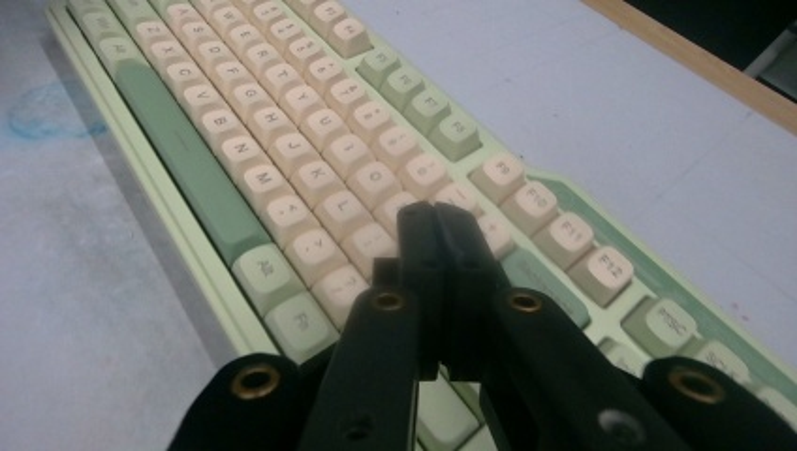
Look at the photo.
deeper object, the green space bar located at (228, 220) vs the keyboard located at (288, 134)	The keyboard.
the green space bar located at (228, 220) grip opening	18 millimeters.
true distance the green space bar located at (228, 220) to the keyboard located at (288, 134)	48 millimeters.
